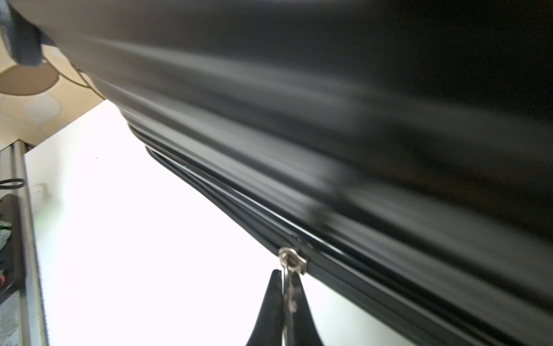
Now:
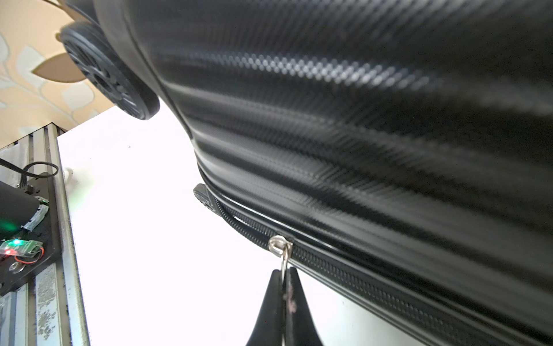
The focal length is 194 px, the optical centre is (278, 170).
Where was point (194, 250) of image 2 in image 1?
[160, 263]
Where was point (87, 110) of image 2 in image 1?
[55, 122]
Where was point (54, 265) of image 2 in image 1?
[17, 294]
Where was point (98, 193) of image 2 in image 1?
[64, 210]
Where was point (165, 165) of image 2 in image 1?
[132, 173]
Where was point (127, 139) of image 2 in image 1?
[94, 149]
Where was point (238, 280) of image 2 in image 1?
[205, 292]
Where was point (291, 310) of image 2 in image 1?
on the gripper
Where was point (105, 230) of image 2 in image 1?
[71, 249]
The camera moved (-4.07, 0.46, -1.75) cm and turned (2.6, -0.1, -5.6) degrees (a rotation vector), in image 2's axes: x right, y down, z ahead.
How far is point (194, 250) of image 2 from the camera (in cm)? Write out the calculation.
In image 1: (160, 263)
Lens distortion: small, but non-square pixels can throw off triangulation
Depth by eye ≈ 22.8 cm
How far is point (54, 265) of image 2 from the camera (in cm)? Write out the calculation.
In image 1: (17, 294)
Lens distortion: small, but non-square pixels can throw off triangulation
Depth by eye ≈ 24.5 cm
